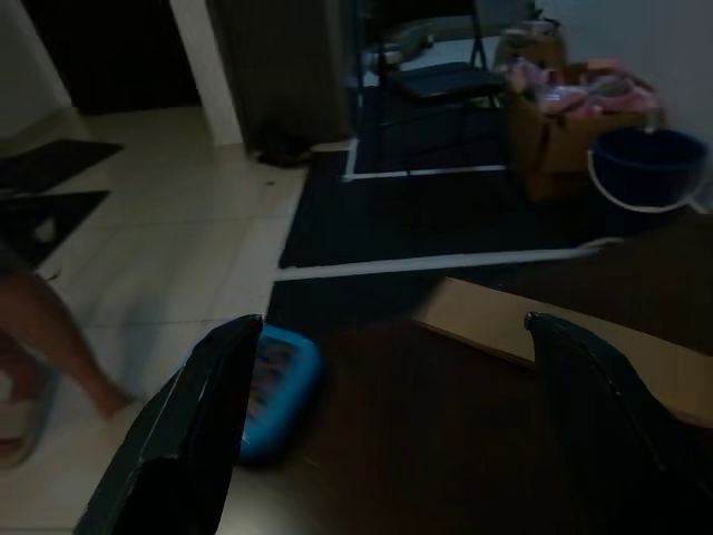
| pixel (430, 363) range from camera | 230 mm. |
| pixel (358, 470) observed depth | 188 mm. |
| further back: pixel (650, 112) or pixel (383, 334) | Pixel (650, 112). |
| lens-to-pixel (578, 368) distance | 87 mm. |
| proximity winner pixel (482, 310) vs pixel (603, 405) | Pixel (603, 405). |
